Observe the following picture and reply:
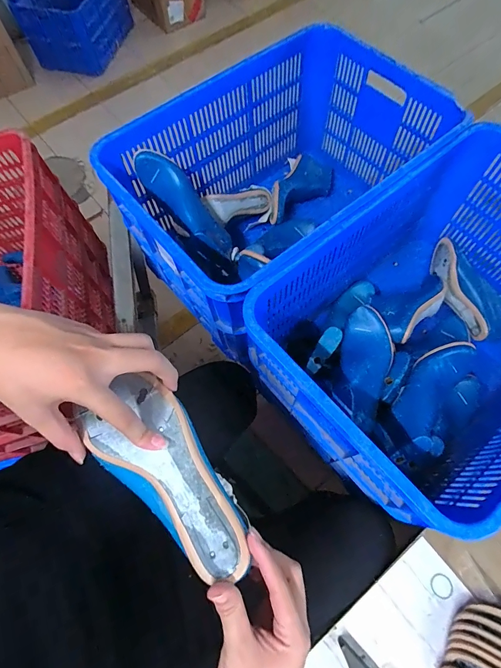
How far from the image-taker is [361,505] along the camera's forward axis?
0.560m

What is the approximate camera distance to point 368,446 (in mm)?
417

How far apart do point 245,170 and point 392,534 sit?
896 mm

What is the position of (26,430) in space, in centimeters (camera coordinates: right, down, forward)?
(-47.2, 20.5, 73.9)

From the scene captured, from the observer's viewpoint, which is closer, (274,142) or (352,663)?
(352,663)

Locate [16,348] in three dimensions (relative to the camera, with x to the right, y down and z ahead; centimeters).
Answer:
(-18.2, 1.2, 27.5)

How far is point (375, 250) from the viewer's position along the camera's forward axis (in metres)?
0.760

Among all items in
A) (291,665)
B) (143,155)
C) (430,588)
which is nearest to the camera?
(291,665)

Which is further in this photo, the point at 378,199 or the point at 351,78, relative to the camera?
the point at 351,78

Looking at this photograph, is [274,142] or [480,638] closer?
[480,638]

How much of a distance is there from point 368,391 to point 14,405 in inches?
20.66

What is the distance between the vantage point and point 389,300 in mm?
752

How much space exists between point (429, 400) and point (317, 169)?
67.9 centimetres

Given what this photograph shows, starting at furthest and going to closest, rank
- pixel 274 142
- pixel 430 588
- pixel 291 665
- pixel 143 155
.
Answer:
pixel 274 142, pixel 143 155, pixel 430 588, pixel 291 665

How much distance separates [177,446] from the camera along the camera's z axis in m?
0.324

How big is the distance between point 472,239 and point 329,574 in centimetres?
75.5

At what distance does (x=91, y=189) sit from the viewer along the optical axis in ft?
6.397

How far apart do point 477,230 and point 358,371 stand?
0.458 meters

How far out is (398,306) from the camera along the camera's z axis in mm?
726

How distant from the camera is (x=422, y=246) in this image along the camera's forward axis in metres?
0.891

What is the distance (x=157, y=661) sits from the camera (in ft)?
1.359

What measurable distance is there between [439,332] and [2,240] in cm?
120.5

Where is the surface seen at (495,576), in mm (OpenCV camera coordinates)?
(351, 347, 478)
